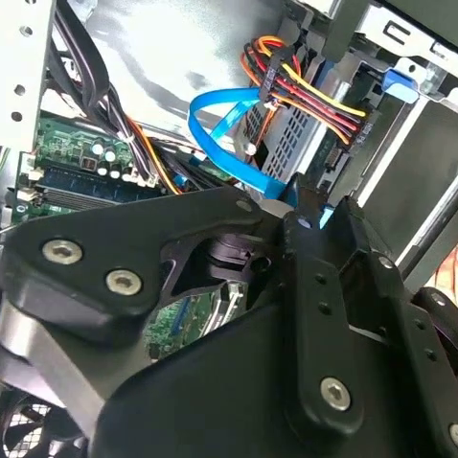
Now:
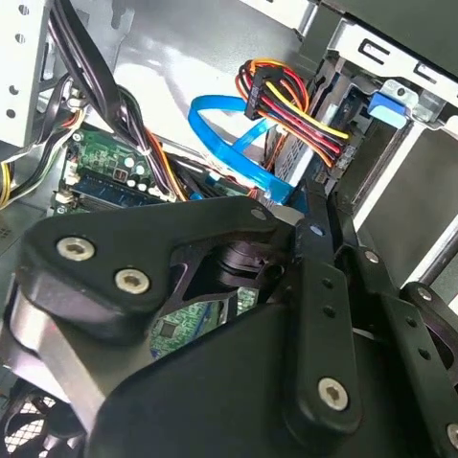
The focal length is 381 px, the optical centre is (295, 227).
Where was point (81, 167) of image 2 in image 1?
[41, 158]
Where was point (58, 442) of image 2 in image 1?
[63, 445]
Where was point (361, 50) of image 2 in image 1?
[385, 31]
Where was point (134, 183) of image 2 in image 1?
[106, 171]
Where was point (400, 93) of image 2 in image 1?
[411, 70]
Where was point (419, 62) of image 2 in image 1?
[435, 41]
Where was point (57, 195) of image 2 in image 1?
[19, 193]
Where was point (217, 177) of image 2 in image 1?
[202, 157]
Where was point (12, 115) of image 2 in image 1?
[19, 118]
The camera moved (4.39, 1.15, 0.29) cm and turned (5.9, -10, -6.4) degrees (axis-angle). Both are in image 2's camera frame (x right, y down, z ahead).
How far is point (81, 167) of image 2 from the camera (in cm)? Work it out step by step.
In image 1: (41, 158)
Lens distortion: small
Without the rotation = (41, 158) rotated by (-5.9, 10, 6.4) degrees = (137, 181)
Parallax in x = 137 - 81 = 56 px
Pixels from centre = 137 - 295 = -158 px
Depth = (focal length · move right - pixels from centre · move ahead) / parallax = (381 · 4.39 - (-158) · 0.29) / 56 = (1672.59 - (-45.82)) / 56 = 1718.41 / 56 = 30.7 cm
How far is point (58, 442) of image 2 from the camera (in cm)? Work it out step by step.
In image 1: (63, 445)
Lens distortion: small
Without the rotation = (63, 445) rotated by (-5.9, 10, 6.4) degrees = (112, 453)
Parallax in x = 112 - 58 = 54 px
Pixels from centre = 112 - 295 = -183 px
Depth = (focal length · move right - pixels from centre · move ahead) / parallax = (381 · 4.39 - (-183) · 0.29) / 54 = (1672.59 - (-53.07)) / 54 = 1725.66 / 54 = 32.0 cm
